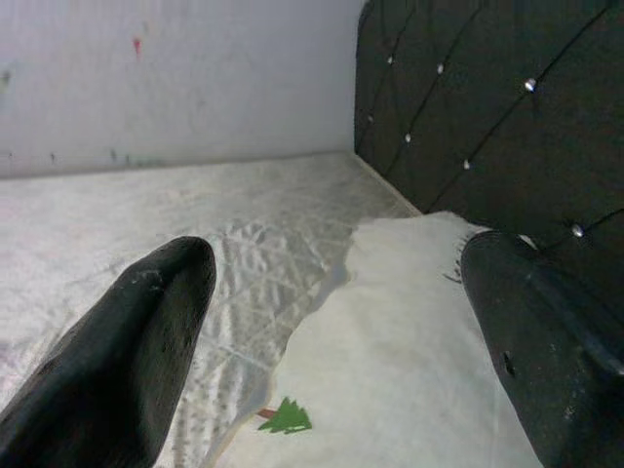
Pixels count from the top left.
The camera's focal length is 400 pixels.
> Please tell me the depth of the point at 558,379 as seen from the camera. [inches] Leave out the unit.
2.5
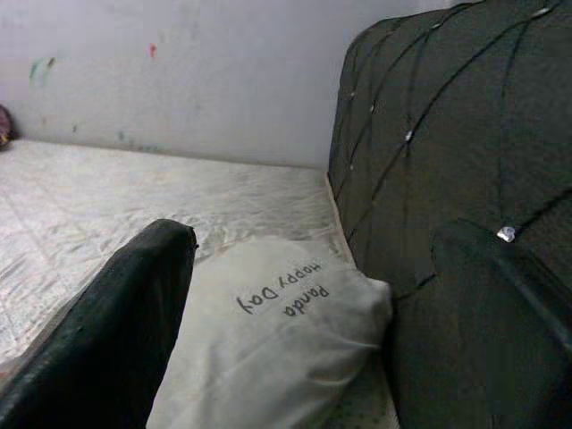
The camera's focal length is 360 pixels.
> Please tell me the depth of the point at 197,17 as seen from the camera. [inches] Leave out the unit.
45.9
